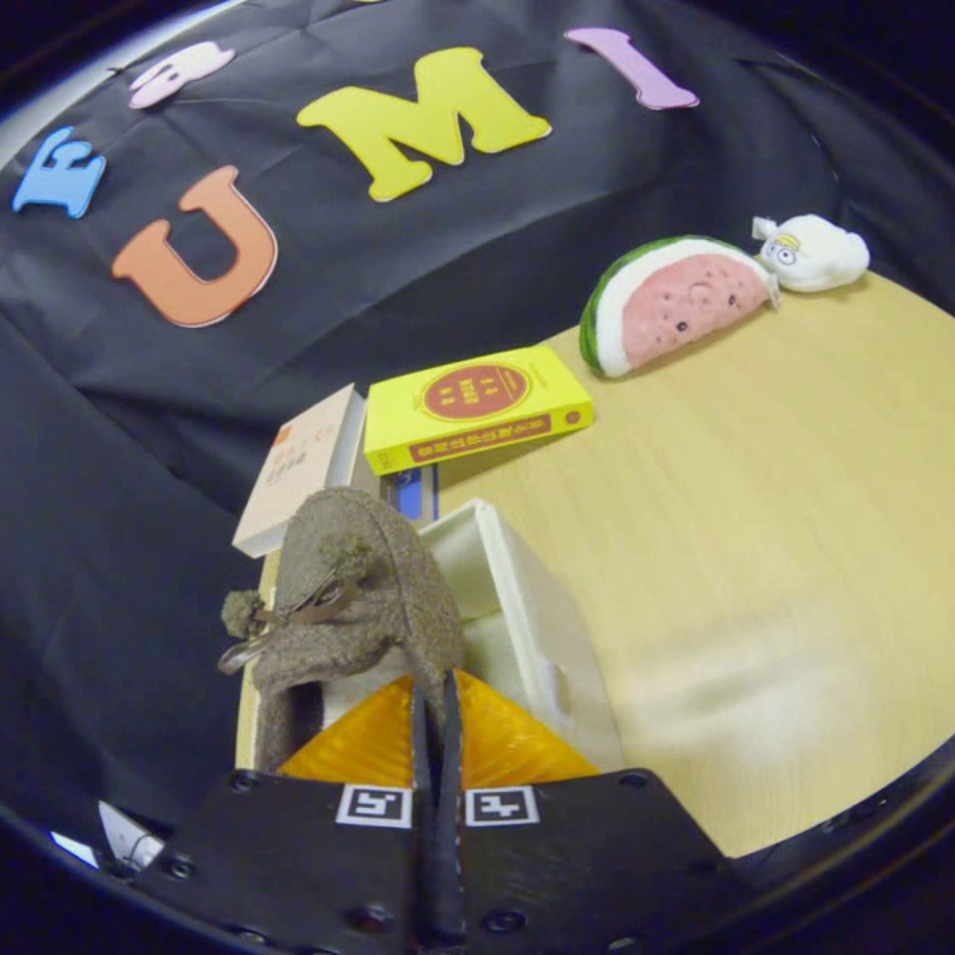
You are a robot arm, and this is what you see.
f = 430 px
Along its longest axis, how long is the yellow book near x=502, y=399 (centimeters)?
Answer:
Best guess, 26.9 centimeters.
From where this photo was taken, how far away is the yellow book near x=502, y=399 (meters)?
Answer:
The camera is 0.494 meters from the yellow book near x=502, y=399.
